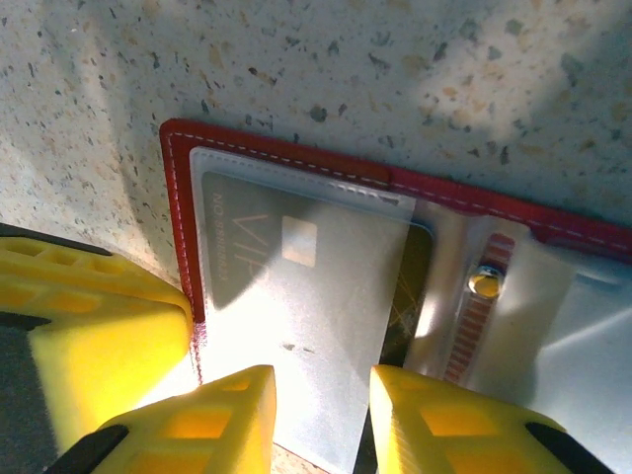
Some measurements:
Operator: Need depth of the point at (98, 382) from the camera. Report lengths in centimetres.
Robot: 8.9 centimetres
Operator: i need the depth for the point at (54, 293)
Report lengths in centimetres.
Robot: 9.4 centimetres
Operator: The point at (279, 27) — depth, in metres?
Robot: 0.073 metres
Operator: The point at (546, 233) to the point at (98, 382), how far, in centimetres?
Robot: 9.9 centimetres
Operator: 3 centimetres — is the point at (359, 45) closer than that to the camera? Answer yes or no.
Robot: no
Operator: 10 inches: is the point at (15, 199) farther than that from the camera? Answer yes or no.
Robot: no
